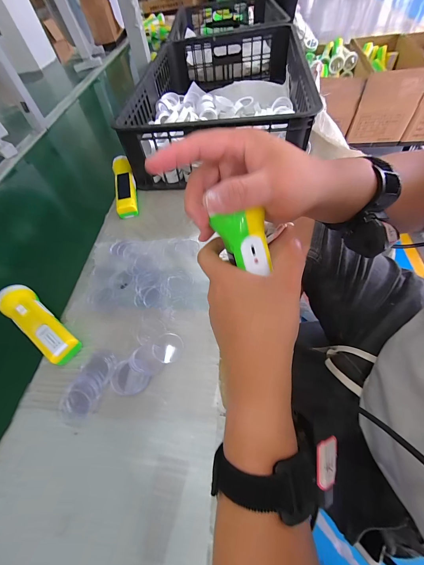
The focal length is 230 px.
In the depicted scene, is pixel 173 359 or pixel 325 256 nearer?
pixel 173 359

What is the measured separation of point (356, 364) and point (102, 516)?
1.328 feet

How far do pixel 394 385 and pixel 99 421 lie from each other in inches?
14.09

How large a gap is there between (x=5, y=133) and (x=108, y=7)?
112.2cm

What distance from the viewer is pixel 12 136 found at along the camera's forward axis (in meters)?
0.829

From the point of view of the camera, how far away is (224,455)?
0.166 m

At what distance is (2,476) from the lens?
0.851ft

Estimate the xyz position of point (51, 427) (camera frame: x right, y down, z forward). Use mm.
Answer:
(-203, 183, 284)

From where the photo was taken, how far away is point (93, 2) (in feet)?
4.021

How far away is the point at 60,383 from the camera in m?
0.317

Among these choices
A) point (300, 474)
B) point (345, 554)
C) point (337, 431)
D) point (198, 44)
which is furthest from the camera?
point (198, 44)

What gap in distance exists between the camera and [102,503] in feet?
0.780

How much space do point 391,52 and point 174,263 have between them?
4.338ft

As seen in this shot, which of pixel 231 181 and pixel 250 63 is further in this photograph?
pixel 250 63

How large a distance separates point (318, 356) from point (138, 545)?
379 millimetres

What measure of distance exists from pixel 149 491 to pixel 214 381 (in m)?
0.132

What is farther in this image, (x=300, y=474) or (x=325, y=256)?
(x=325, y=256)

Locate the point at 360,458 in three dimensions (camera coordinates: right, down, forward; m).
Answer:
(0.206, 0.246, 0.320)

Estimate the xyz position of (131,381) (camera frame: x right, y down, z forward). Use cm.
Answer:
(-10.9, 13.4, 30.6)

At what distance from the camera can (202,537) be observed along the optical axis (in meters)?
0.222

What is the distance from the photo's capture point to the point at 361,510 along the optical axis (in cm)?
30.7

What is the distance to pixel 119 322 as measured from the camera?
1.178 ft

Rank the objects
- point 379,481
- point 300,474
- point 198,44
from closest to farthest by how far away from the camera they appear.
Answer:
1. point 300,474
2. point 379,481
3. point 198,44
